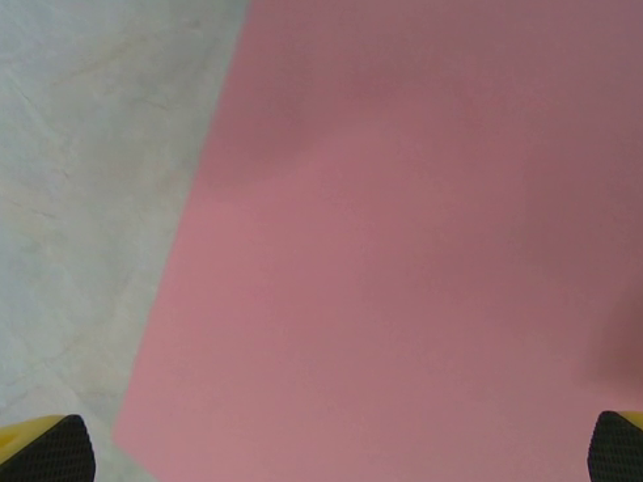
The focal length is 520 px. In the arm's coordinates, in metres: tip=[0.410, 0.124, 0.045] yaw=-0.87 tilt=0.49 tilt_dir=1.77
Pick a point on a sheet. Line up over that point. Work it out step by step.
Sheet: at (469, 258)
Spot straight below the gripper: (399, 362)
Offset right in the picture ≈ 0.016 m
Offset up in the picture ≈ 0.026 m
Picture right, in the arm's axes = (cos(yaw), sin(yaw)) = (cos(-0.87), sin(-0.87)) = (0.645, -0.764)
Picture up, in the arm's axes = (-sin(yaw), cos(yaw)) = (0.764, 0.645)
Move = offset right * picture right + offset up * picture up = 0.016 * (0.645, -0.764) + 0.026 * (0.764, 0.645) = (0.030, 0.005) m
New position = tip + move = (0.410, 0.124) + (0.030, 0.005) = (0.440, 0.129) m
Distance to move = sqrt(0.030^2 + 0.005^2) = 0.030 m
Lined up before moving (within 0.02 m)? 0.030 >= 0.02, so no
